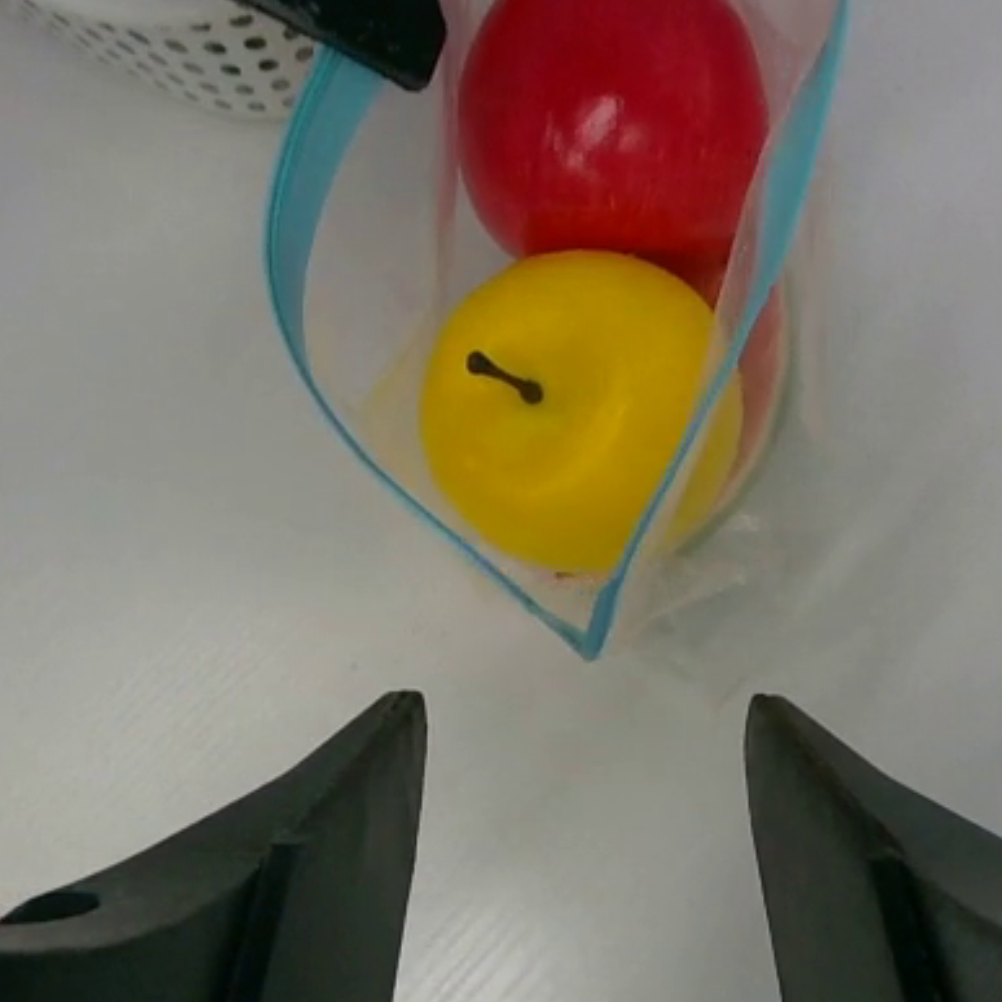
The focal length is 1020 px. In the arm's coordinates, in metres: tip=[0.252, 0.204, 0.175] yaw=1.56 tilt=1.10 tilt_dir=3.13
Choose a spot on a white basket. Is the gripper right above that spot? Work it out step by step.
White basket: at (200, 45)
Where the gripper would land: (593, 771)
Error right in the image: about -0.112 m
Error up in the image: about 0.205 m
Image right, in the arm's axes = (cos(yaw), sin(yaw)) = (cos(1.56), sin(1.56)) = (0.011, 1.000)
Image up, in the arm's axes = (-sin(yaw), cos(yaw)) = (-1.000, 0.011)
Move = error right * image right + error up * image up = -0.112 * (0.011, 1.000) + 0.205 * (-1.000, 0.011) = (-0.206, -0.110) m
Target = tip + move = (0.252, 0.204) + (-0.206, -0.110) = (0.046, 0.094) m
Length of the move = sqrt((-0.206)^2 + (-0.110)^2) = 0.234 m
Lined up (within 0.02 m)? 0.234 >= 0.02, so no
